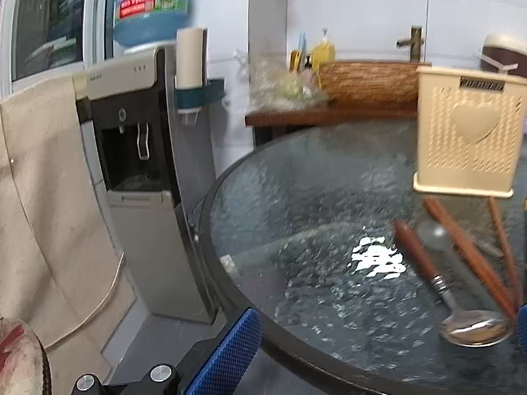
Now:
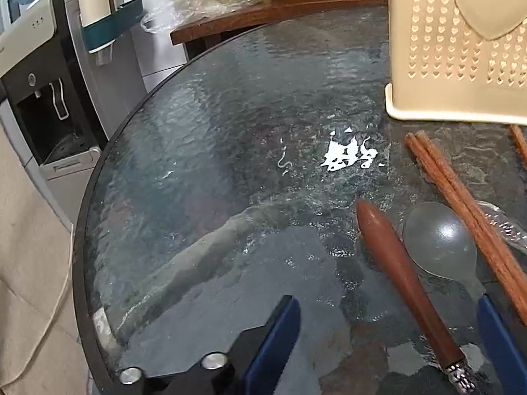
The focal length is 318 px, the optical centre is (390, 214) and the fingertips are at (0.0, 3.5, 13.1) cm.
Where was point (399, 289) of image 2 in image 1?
[411, 253]
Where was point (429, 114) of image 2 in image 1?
[439, 188]
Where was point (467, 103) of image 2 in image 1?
[462, 182]
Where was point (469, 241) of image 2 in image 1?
[451, 237]
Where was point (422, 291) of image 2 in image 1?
[423, 252]
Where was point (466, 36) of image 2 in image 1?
[459, 141]
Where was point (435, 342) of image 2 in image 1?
[426, 269]
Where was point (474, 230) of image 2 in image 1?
[454, 233]
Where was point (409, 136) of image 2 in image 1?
[425, 198]
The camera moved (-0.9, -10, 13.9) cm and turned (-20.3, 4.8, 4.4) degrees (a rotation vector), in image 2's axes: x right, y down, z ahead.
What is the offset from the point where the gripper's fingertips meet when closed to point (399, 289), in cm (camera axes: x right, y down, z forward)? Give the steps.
In image 1: (411, 253)
Lens distortion: small
With the camera's turn undone = (411, 253) rotated by (20.3, -4.8, -4.4) degrees = (383, 138)
Parallax in y = 138 - 289 = -151 px
Pixels from centre = 138 - 214 = -76 px
Depth = (focal length * move down - pixels from centre * move ahead) / parallax = (318 * (-10) - (-76) * 13.9) / (-151) = (-3180 - (-1056.4)) / (-151) = -2123.6 / (-151) = 14.1 cm
Right of the camera = (x - centre x) * depth / focal length = (399 - 390) * 14.1 / 318 = 0.4 cm
Down from the camera = (y - centre y) * depth / focal length = (289 - 214) * 14.1 / 318 = 3.3 cm
From the fingertips = (right, down, depth) - fingertips = (0.4, 3.3, 14.1) - (0.0, 3.5, 13.1) = (0.4, -0.2, 1.0) cm
Between the fingers? maybe
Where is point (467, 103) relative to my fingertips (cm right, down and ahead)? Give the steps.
In image 1: (462, 182)
Lens distortion: too large to triangulate
Depth: about 23.0 cm
Right of the camera: about 6.0 cm
Down from the camera: about -8.6 cm
From the fingertips = (right, down, depth) - fingertips = (6.0, -8.6, 23.0) - (0.0, 3.5, 13.1) = (6.0, -12.1, 9.9) cm
Between the fingers? no
